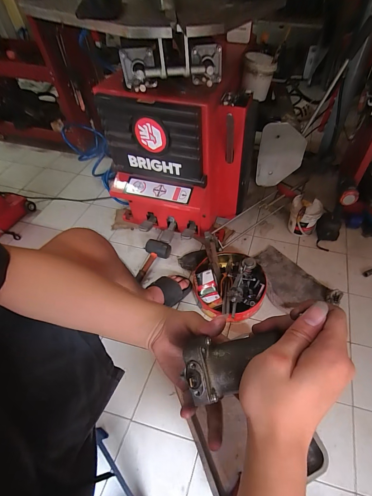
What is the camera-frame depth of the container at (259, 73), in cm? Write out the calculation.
Edge pixels: (259, 52), (259, 101)
Physical size across the line of sight ≈ 19.4 cm
Size in pixels = 101 − 52 = 49 px
Focal length ≈ 260 px
Distance from the camera = focal length × physical size ÷ size in pixels = 260 × 19.4 ÷ 49 = 102.9 cm
